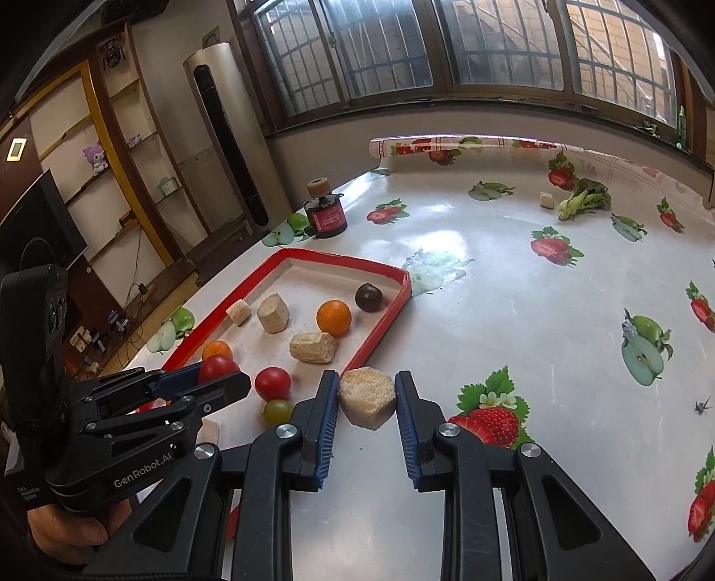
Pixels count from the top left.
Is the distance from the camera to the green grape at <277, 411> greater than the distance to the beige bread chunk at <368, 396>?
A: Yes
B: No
A

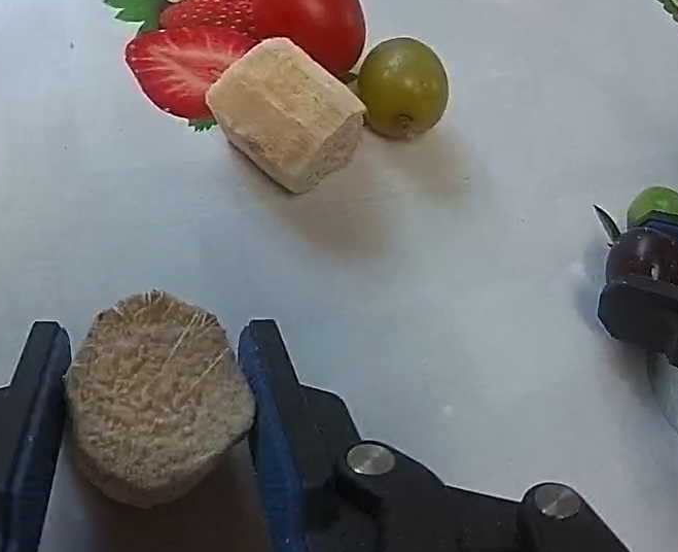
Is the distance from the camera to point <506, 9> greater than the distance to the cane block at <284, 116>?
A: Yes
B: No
A

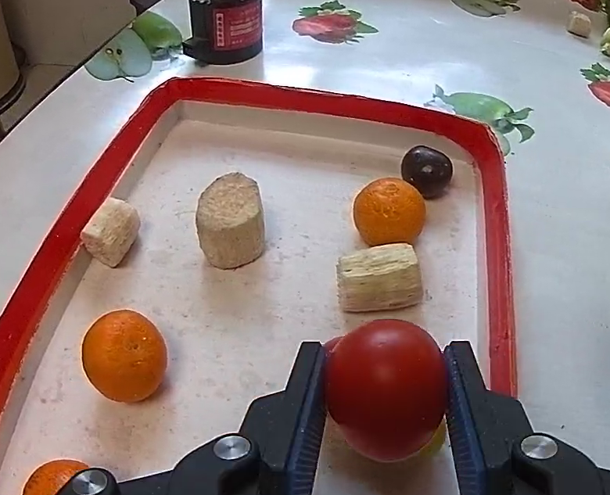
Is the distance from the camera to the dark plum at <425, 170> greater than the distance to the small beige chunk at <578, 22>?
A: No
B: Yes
A

